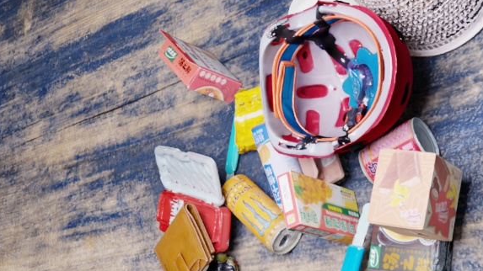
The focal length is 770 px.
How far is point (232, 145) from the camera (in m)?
1.288
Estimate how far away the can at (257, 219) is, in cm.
119.5
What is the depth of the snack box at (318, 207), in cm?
106.2
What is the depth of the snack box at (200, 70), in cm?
131.1
